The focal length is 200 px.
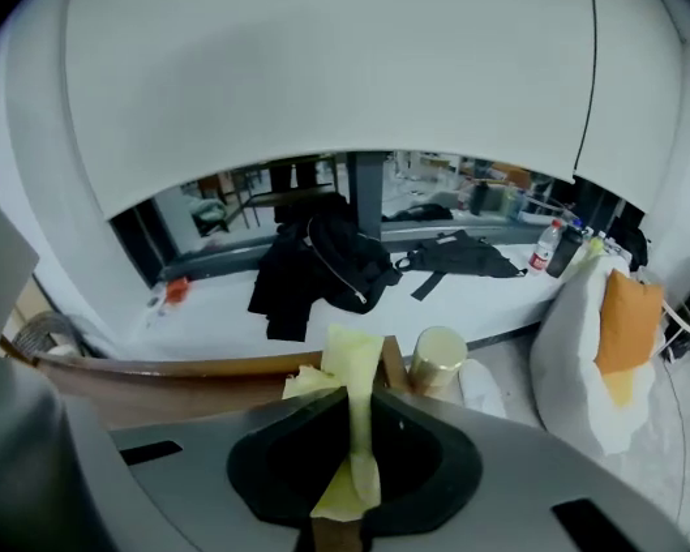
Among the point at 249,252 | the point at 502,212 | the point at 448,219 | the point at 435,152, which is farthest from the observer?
the point at 502,212

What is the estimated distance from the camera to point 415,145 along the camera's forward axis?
0.43 m

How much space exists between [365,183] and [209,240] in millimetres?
911

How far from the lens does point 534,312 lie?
0.59 metres

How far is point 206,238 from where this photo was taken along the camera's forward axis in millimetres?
1029

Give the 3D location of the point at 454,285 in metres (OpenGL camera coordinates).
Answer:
(0.351, -0.026, -0.580)

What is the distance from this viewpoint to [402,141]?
428 mm

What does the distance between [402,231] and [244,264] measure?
0.61 m

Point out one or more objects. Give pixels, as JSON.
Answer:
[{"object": "cylinder", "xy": [438, 351]}, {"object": "cloth", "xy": [354, 366]}, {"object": "shelf", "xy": [168, 379]}]

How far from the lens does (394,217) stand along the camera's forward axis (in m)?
0.90

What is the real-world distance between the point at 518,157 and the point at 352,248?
599 mm

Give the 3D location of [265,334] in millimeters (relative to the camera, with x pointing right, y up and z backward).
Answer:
(-215, -154, -498)

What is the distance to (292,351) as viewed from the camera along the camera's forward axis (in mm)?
464

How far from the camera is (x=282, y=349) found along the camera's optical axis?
1.541ft

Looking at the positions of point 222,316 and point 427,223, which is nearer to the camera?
point 222,316

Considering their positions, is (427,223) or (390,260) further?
(427,223)

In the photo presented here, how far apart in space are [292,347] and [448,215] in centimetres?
91.4

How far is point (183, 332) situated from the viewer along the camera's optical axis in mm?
514
